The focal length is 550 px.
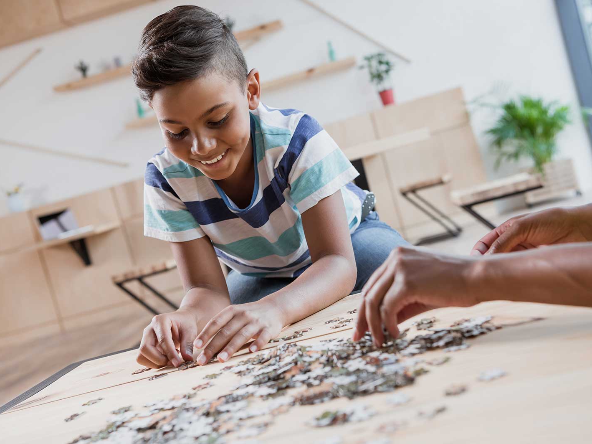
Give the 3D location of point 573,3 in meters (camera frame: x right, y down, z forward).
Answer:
(2.59, -2.04, 5.14)

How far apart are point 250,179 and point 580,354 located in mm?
1110

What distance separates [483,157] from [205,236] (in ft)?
14.3

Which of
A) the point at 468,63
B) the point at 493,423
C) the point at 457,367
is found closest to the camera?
the point at 493,423

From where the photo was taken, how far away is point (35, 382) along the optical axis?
3469mm

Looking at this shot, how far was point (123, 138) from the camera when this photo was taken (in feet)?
19.1

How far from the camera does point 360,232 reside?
1.84 meters

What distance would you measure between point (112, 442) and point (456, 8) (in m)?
5.46

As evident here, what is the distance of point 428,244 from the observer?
4.69 meters

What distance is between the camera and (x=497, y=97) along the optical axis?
17.6 feet

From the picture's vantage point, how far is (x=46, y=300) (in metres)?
5.55

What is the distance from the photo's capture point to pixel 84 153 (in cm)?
584

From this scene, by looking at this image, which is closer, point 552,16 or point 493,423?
point 493,423

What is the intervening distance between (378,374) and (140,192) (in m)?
4.98

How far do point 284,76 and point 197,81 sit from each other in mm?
4449

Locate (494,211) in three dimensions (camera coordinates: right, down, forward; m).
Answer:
(1.84, -0.10, 5.09)

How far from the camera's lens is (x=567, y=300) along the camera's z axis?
71 cm

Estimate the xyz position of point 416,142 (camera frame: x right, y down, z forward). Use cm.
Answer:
(111, -73, 505)

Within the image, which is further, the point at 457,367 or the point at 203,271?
the point at 203,271

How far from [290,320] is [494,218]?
4.42 metres

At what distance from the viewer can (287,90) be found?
5622 mm

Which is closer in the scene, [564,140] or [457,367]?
[457,367]

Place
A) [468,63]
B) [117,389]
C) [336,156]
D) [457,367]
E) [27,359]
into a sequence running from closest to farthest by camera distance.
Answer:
1. [457,367]
2. [117,389]
3. [336,156]
4. [27,359]
5. [468,63]
